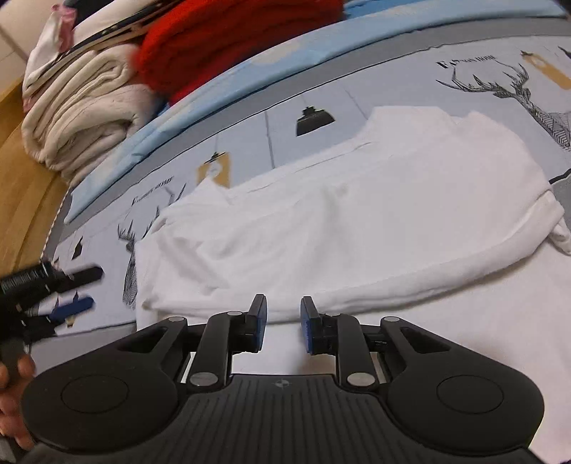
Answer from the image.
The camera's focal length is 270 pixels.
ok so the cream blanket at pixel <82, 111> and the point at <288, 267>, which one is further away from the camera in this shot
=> the cream blanket at pixel <82, 111>
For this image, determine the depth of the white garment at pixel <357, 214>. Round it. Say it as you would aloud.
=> twenty-five centimetres
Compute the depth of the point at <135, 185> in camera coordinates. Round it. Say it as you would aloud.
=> fifty-two centimetres
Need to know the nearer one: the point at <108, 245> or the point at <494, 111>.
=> the point at <494, 111>
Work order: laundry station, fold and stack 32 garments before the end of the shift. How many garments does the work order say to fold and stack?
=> The work order says to fold and stack 32 garments.
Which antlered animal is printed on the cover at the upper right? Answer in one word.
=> Deer
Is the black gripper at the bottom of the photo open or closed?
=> Open, with a gap between the fingers
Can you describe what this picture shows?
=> A black two-fingered gripper is in front of a white cloth spread over a printed padded surface, with folded red and cream fabrics behind it and part of another dark device at the left.
